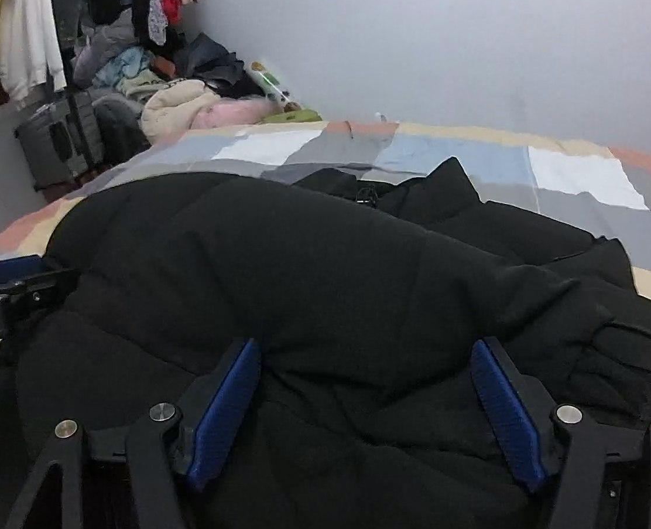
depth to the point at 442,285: 11.7 centimeters
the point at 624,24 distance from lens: 80.1 centimeters
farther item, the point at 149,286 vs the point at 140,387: the point at 149,286
